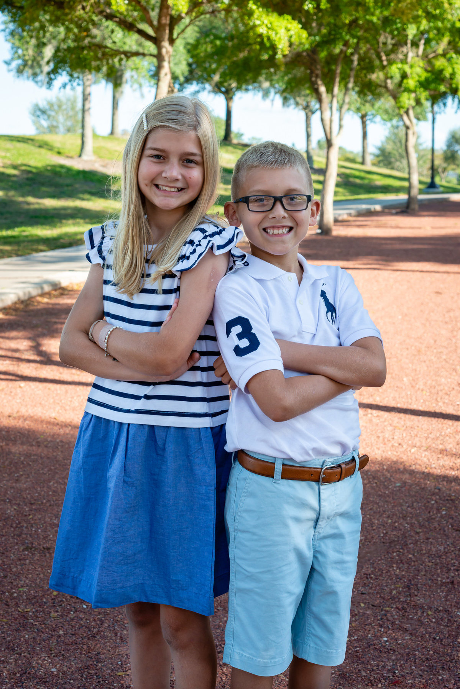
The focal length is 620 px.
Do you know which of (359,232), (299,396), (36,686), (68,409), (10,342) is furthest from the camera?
(359,232)

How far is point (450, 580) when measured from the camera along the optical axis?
3.04m

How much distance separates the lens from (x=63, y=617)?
2.82 m

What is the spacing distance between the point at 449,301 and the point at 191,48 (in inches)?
556

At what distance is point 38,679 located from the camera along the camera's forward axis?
94.4 inches

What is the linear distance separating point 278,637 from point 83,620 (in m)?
1.42

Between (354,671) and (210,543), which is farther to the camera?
(354,671)

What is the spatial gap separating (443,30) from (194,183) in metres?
18.9

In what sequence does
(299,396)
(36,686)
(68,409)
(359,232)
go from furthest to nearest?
1. (359,232)
2. (68,409)
3. (36,686)
4. (299,396)

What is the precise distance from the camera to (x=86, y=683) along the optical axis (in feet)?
7.84

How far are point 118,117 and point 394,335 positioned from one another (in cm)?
3345

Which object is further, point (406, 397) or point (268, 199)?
point (406, 397)

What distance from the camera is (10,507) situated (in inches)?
146

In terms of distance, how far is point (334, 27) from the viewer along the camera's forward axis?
49.2ft

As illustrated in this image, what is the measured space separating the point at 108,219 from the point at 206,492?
40.0 inches

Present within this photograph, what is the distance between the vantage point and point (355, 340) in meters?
1.88

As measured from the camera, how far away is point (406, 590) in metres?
2.98

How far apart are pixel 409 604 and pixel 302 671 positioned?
118 centimetres

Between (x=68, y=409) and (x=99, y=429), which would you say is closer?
(x=99, y=429)

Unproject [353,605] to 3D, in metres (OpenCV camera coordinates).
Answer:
(0.58, 1.22, 2.91)

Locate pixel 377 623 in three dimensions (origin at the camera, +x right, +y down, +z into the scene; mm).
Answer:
(652, 1237, 2756)

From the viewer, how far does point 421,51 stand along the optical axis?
66.5ft

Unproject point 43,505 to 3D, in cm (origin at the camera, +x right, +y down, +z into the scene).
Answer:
(-112, 97, 375)
